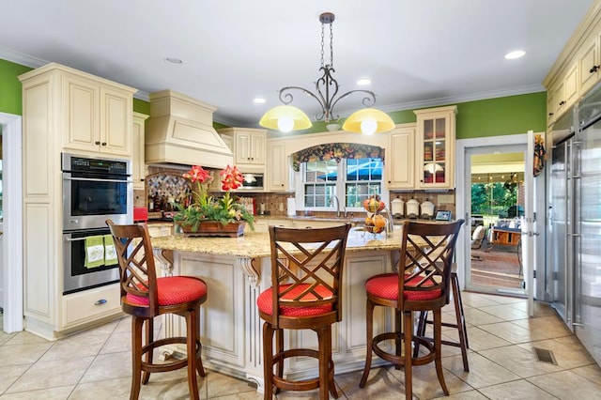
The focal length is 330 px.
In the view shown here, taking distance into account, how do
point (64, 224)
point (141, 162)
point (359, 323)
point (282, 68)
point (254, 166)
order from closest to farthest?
point (359, 323)
point (64, 224)
point (282, 68)
point (141, 162)
point (254, 166)

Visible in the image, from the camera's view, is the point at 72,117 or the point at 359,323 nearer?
the point at 359,323

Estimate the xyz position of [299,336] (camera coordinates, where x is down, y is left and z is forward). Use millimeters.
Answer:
(918, 9, 2246)

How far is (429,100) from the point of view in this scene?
4.65 m

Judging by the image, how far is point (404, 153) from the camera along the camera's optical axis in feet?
15.3

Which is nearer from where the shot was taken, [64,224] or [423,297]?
[423,297]

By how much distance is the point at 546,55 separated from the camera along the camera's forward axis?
325cm

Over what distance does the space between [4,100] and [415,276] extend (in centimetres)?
380

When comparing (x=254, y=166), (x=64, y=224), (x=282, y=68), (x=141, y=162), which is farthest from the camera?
(x=254, y=166)

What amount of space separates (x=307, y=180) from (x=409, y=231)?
13.4 feet

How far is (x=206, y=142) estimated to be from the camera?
15.4ft

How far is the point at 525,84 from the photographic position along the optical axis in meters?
4.05

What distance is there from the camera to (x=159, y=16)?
2.54 meters

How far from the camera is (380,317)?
2.51m

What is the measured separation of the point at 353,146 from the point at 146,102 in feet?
9.99

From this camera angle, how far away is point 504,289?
4.32 meters

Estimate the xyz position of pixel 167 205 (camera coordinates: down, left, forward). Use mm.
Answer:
(77, 1978, 4977)

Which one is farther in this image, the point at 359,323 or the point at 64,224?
the point at 64,224

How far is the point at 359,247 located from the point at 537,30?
2435mm

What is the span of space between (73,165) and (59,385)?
5.89ft

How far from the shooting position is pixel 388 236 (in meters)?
2.63

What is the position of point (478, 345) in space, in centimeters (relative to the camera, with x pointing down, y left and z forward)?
(124, -152, 285)

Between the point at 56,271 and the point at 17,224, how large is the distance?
65cm
